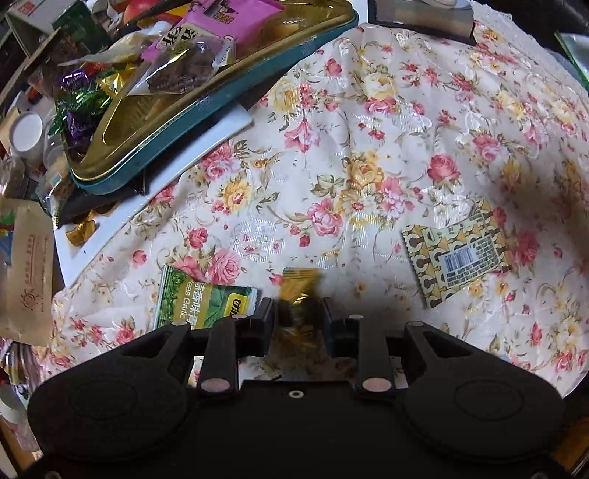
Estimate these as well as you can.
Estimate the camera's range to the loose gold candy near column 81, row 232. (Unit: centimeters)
19.3
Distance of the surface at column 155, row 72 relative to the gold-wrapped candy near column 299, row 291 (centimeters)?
17.0
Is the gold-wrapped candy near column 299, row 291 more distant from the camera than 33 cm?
Nope.
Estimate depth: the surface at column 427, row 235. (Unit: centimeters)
15.3
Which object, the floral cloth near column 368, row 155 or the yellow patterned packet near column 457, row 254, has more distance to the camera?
floral cloth
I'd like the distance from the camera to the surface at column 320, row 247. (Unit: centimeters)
17.6
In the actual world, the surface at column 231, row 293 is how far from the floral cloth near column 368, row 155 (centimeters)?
13.3
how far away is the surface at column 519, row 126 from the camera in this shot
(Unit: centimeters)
17.3
